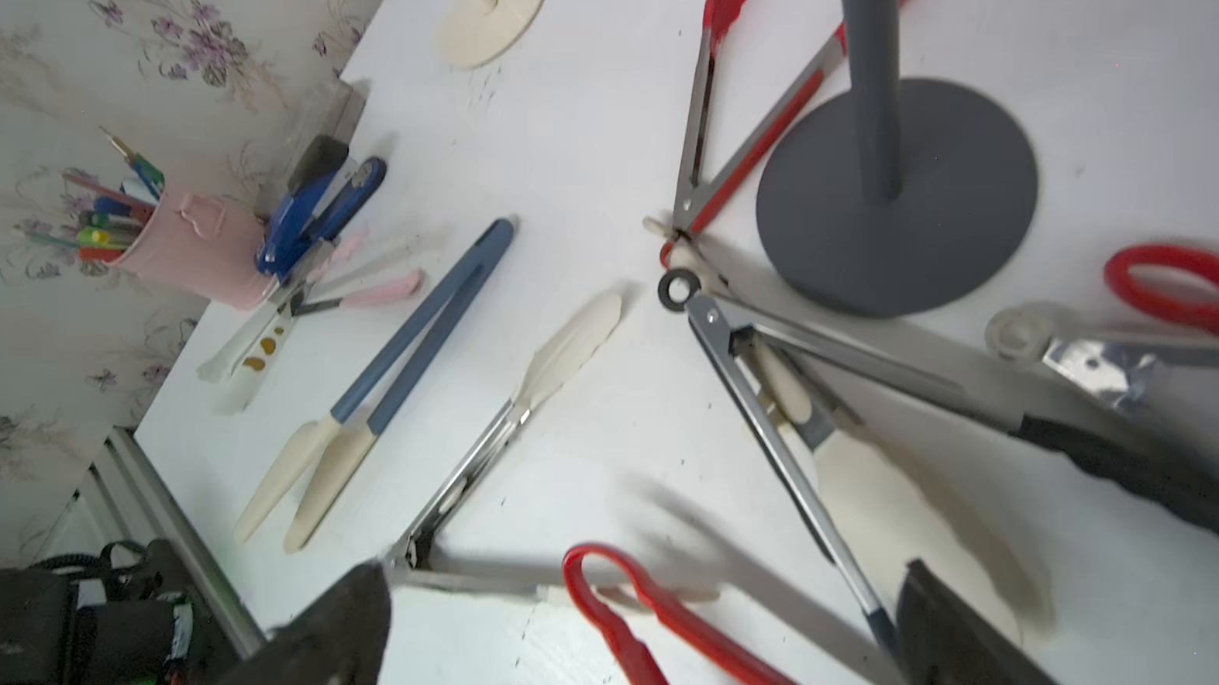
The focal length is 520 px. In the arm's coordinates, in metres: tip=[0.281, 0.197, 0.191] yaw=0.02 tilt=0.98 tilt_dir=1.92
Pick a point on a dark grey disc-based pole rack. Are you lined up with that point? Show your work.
Dark grey disc-based pole rack: pixel (899, 178)
Where the gripper would land, going straight down: (807, 577)
Gap right in the image ≈ 0.074 m
Gap up in the image ≈ 0.177 m
Image right, in the arm's axes = (cos(yaw), sin(yaw)) = (cos(0.02), sin(0.02)) = (1.000, 0.020)
Image up, in the arm's axes = (-sin(yaw), cos(yaw)) = (-0.020, 1.000)
Move = gap right × image right + gap up × image up = 0.074 × (1.000, 0.020) + 0.177 × (-0.020, 1.000) = (0.070, 0.178) m
Goal = tip + move = (0.281, 0.197) + (0.070, 0.178) = (0.351, 0.375) m
Distance to move = √(0.070² + 0.178²) = 0.191 m
Lined up (within 0.02 m)? 0.191 ≥ 0.02, so no
